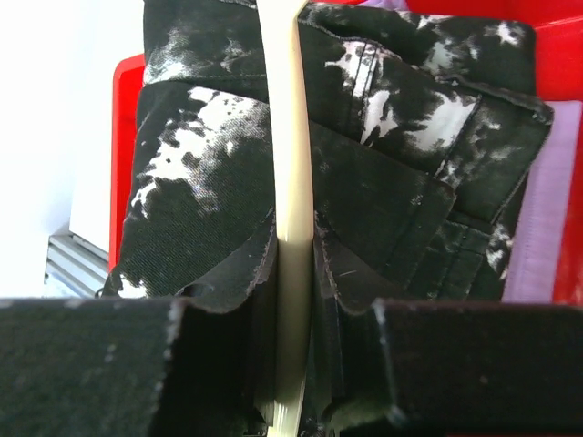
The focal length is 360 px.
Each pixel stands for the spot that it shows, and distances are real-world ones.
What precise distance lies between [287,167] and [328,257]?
0.032m

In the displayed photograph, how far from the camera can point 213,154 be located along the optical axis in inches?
6.98

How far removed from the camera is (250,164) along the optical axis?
0.575 ft

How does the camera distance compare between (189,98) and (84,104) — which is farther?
(84,104)

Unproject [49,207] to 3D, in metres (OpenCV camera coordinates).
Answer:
(-0.413, -0.003, 0.577)

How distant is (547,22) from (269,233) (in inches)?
8.95

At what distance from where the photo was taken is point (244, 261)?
3.53 inches

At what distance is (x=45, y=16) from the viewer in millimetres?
530

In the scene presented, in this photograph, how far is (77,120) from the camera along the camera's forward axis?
0.586 metres

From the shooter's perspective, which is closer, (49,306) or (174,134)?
(49,306)

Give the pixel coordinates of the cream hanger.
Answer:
(293, 164)

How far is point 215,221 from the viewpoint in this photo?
0.173 meters

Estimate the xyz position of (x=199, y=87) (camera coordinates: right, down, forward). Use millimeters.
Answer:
(-51, -64, 185)

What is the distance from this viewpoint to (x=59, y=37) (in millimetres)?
549

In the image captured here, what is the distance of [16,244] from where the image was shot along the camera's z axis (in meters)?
0.549

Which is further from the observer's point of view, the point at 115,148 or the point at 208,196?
the point at 115,148

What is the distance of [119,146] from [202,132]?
0.736 ft
